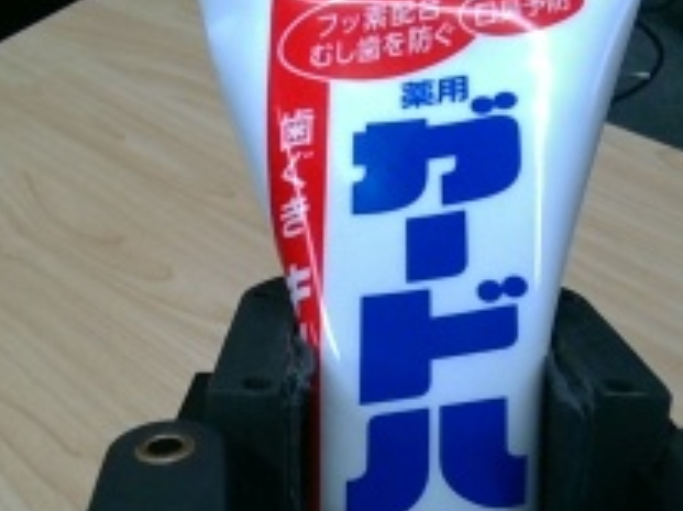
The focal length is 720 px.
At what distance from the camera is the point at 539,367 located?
84 mm

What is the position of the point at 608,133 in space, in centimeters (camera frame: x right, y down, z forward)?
(15.4, -7.0, 41.7)

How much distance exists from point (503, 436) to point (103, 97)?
0.458m

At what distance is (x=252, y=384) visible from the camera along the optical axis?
77 millimetres

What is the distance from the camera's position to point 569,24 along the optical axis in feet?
0.274

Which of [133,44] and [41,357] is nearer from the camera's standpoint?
[41,357]

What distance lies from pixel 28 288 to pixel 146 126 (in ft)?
0.450

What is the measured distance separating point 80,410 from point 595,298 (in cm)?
24.1

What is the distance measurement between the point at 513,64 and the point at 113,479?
0.062 metres

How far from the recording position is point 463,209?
3.32 inches

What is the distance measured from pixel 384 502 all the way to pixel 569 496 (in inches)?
0.84

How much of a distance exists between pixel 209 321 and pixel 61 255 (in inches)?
3.96

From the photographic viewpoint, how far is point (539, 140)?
84 millimetres

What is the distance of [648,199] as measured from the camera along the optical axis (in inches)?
14.83

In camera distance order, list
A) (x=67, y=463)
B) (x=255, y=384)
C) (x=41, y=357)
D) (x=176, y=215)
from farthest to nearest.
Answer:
(x=176, y=215)
(x=41, y=357)
(x=67, y=463)
(x=255, y=384)

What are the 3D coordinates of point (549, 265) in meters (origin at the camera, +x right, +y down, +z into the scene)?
(0.025, 0.001, 0.085)

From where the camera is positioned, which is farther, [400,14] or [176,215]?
[176,215]

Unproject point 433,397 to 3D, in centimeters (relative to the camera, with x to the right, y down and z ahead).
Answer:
(1.1, 1.7, 8.4)

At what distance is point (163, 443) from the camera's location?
0.072 m

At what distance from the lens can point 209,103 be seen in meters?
0.472

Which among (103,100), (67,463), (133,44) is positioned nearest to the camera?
(67,463)

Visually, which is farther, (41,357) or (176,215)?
(176,215)

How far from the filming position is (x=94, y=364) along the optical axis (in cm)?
33.4
